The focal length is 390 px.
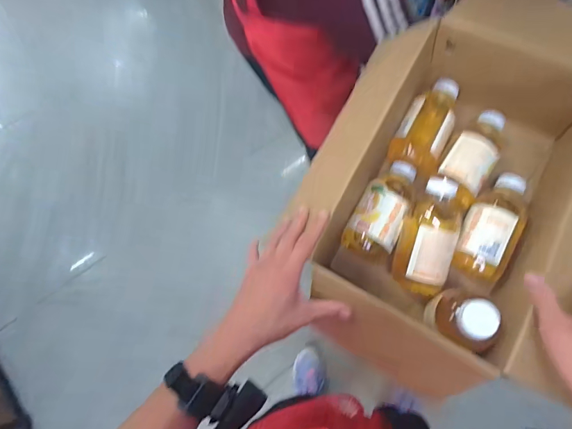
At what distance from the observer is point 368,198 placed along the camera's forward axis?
55.7cm

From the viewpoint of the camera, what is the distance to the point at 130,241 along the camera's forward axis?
1.764 m

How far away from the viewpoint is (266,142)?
1.920 metres

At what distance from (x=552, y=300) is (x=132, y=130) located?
184.1 cm

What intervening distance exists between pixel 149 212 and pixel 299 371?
0.967 metres

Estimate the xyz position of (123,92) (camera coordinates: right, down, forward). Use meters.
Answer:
(-0.775, -0.585, 1.928)

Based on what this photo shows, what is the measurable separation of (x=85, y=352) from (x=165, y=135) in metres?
0.995

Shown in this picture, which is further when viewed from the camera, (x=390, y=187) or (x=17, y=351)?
(x=17, y=351)

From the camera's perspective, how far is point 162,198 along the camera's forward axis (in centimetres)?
183.6

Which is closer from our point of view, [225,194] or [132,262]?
[132,262]

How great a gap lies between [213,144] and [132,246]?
1.926 feet

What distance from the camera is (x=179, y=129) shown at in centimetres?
183.5

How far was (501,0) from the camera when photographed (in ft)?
1.586

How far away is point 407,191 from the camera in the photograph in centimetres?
54.8

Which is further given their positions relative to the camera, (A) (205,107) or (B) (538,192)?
(A) (205,107)

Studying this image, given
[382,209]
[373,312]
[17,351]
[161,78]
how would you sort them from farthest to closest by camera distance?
1. [161,78]
2. [17,351]
3. [382,209]
4. [373,312]

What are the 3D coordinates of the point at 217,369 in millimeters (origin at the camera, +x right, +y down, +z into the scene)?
(-68, 157, 399)

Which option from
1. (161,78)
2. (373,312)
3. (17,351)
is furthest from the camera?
(161,78)

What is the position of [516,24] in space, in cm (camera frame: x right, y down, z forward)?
(30.5, -25.1, 48.5)

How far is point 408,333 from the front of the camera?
42.8 cm

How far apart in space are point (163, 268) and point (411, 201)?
1.527 m

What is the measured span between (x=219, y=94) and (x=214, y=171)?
36.2cm

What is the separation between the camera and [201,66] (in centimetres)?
183.7
